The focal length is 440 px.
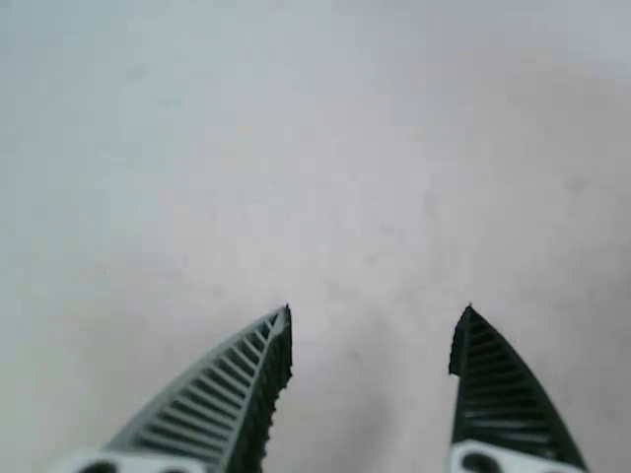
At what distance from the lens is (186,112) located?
0.272m

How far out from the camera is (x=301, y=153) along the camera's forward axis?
0.762 ft

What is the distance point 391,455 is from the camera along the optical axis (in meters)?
0.145

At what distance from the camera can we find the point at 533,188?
0.628 ft

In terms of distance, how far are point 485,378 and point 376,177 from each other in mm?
131

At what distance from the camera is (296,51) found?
0.937 feet

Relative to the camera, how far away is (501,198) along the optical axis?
192 millimetres

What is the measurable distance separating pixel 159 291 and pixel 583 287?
0.565 feet

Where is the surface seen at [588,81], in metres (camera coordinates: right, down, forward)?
(0.135, -0.078, 0.221)

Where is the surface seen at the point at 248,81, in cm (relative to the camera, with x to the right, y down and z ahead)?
(-4.1, -9.8, 27.8)

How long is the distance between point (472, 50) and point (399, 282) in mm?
153

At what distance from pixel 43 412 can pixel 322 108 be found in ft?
0.638

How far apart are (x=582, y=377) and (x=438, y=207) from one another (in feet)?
0.277

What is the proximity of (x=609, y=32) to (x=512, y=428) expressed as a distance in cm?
24.7

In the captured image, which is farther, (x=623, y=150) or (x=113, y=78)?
(x=113, y=78)

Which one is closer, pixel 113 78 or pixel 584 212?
pixel 584 212

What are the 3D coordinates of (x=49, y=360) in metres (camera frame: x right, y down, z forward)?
(-0.113, 0.052, 0.191)

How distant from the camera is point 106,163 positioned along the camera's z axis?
0.851 feet

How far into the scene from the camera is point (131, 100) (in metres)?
0.291

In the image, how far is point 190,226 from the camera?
0.718ft

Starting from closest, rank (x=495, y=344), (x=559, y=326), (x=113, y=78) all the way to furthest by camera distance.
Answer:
1. (x=495, y=344)
2. (x=559, y=326)
3. (x=113, y=78)

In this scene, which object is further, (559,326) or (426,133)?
(426,133)

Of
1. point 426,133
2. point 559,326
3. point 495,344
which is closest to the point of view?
point 495,344
